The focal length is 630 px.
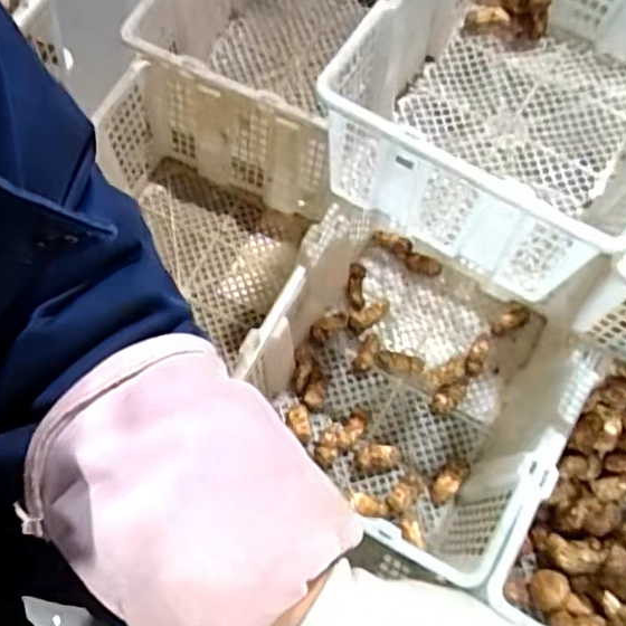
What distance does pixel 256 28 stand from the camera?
1.20m

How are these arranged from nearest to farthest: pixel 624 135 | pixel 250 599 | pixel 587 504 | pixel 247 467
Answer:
pixel 250 599 → pixel 247 467 → pixel 587 504 → pixel 624 135

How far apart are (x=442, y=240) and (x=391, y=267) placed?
0.20m

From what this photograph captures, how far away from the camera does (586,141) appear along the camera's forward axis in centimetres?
90.9

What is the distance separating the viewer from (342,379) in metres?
0.92

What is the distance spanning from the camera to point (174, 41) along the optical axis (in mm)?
1091

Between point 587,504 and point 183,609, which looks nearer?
point 183,609

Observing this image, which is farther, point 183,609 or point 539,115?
point 539,115

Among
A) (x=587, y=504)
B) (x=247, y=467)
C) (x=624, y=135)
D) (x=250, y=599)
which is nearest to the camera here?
(x=250, y=599)

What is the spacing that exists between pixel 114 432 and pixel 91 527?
1.72 inches

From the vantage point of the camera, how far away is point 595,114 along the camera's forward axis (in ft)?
3.05

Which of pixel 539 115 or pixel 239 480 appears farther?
pixel 539 115

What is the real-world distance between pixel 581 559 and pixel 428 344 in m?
0.36

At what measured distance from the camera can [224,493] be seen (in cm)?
25.1

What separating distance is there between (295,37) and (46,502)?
43.25 inches

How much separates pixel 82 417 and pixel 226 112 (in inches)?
29.76

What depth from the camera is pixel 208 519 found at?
245 mm

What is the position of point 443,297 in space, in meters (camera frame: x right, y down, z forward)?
(0.195, -0.016, 0.994)

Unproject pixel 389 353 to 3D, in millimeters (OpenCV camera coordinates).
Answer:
(107, 63, 909)

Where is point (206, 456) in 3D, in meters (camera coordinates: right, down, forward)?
(-0.046, 0.062, 0.259)

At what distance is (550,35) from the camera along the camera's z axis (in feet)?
3.33

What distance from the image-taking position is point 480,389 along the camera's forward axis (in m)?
0.93

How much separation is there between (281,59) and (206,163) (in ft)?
0.81
